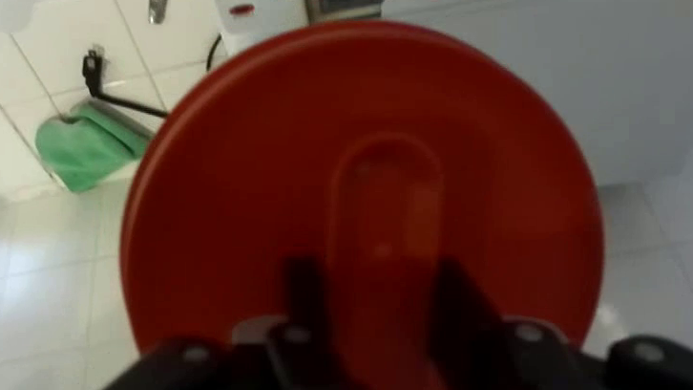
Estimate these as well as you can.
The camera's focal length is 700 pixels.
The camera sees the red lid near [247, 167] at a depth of 0.152 meters.
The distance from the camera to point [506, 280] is 0.168 meters.
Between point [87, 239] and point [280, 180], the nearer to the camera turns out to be point [280, 180].
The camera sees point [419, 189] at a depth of 0.155 meters.
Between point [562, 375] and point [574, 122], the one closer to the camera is point [562, 375].
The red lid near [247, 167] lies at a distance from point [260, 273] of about 0.025 meters.
